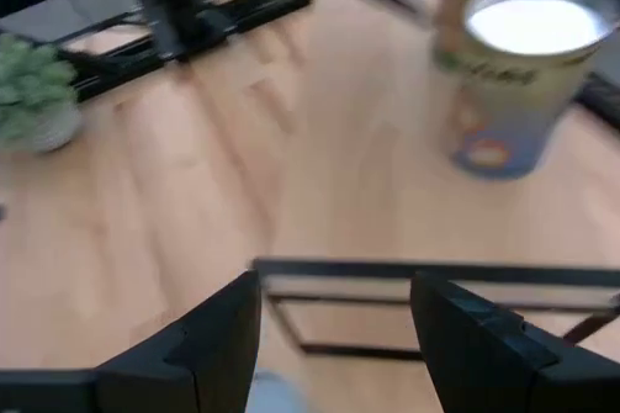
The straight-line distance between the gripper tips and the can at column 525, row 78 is 16.4 centimeters.
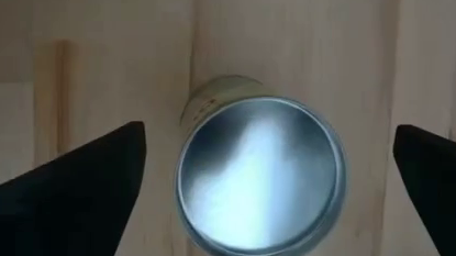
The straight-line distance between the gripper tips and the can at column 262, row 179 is 2.7 centimeters.
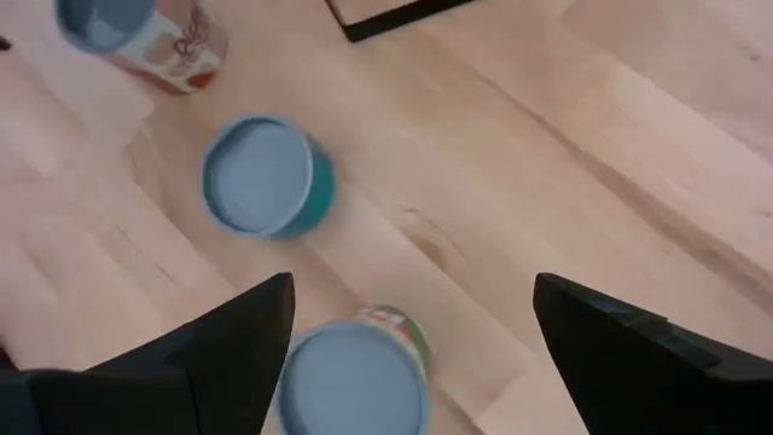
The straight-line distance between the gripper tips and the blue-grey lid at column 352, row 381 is 7.3 centimeters.
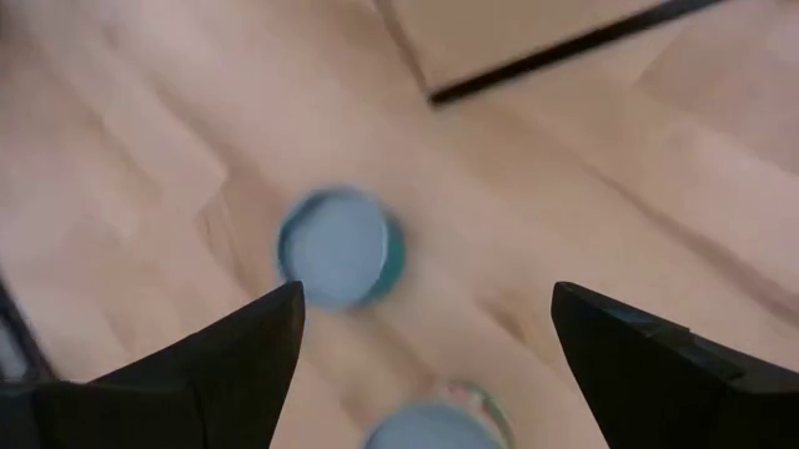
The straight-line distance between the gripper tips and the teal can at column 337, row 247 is 11.0 centimeters.
